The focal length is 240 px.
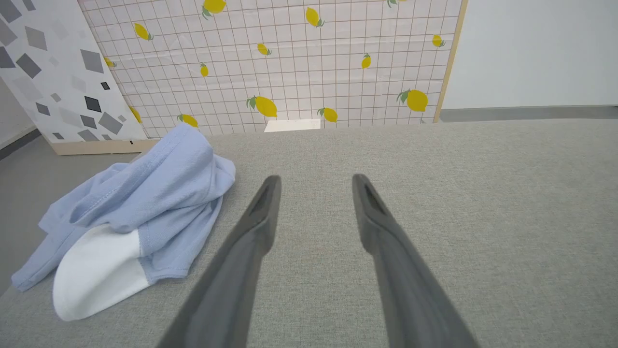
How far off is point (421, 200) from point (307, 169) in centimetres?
15.2

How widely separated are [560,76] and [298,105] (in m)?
1.18

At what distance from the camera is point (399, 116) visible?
936 mm

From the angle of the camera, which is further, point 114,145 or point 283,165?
point 114,145

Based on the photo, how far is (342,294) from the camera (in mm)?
202

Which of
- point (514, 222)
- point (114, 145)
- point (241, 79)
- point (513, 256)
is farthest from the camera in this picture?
point (114, 145)

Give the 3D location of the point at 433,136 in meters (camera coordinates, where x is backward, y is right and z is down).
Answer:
(-0.395, 0.213, -0.049)

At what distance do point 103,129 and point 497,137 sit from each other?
1394mm

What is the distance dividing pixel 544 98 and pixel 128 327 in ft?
5.26

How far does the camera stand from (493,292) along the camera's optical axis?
0.626 ft

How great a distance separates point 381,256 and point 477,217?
23.9 centimetres

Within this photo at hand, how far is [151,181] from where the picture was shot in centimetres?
21.3

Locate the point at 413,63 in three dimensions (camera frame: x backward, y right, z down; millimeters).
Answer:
(-816, 370, -355)

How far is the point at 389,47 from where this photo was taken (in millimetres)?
790

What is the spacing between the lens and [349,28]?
2.503ft

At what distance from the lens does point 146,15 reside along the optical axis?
0.76 meters

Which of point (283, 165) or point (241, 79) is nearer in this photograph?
point (283, 165)

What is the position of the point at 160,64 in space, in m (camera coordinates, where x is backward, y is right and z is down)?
(-0.854, -0.539, -0.371)

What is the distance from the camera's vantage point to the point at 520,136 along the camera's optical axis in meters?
0.38

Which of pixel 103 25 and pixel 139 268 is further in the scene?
pixel 103 25

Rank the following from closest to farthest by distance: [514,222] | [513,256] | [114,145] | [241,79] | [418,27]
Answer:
[513,256]
[514,222]
[418,27]
[241,79]
[114,145]

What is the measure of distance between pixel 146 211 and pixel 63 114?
1.24 m

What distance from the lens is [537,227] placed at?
0.763 feet
